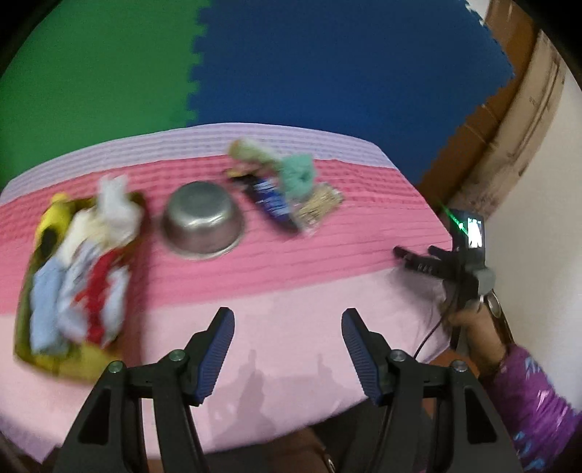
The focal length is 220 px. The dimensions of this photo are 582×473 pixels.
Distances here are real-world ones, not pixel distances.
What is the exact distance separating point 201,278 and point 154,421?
0.579ft

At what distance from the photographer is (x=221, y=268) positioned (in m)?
0.266

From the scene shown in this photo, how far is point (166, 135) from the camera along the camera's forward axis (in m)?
0.406

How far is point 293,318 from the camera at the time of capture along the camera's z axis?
0.822 feet

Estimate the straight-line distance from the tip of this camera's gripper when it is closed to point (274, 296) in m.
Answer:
0.133

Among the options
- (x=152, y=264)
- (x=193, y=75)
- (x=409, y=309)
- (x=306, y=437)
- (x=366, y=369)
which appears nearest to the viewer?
(x=366, y=369)

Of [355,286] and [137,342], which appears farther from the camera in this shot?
[355,286]

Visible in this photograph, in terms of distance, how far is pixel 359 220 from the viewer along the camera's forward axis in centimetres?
37.7

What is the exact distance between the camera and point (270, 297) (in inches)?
10.23

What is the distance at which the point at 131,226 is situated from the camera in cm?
19.9

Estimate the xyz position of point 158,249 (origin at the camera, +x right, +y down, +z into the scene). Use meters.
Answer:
(-0.167, -0.002, 0.257)

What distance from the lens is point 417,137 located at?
67.9cm

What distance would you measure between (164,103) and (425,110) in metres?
0.818

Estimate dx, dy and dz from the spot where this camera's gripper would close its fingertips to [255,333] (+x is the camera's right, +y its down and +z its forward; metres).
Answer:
(-0.034, 0.055, 0.100)

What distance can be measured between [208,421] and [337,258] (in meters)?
0.265

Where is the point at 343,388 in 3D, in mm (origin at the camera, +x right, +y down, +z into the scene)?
(63, 155, 212)

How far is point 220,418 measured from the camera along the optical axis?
0.166m

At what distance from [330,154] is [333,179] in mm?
114

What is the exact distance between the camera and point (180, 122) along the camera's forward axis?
0.432 meters

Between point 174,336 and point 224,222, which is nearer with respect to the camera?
point 174,336

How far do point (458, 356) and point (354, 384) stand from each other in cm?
18.3

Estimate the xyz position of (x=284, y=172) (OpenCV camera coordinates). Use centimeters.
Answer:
(-0.3, -11.4, 31.4)

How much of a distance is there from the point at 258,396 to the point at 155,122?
57.3 cm

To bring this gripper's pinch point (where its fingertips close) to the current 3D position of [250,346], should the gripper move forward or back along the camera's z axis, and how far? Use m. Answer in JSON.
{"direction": "forward", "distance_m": 0.090}

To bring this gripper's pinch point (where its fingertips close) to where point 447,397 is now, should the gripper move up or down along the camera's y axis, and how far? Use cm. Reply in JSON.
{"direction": "down", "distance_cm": 1.7}

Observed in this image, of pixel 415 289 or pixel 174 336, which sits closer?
pixel 174 336

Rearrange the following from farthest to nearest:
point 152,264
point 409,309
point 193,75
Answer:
point 193,75 > point 409,309 > point 152,264
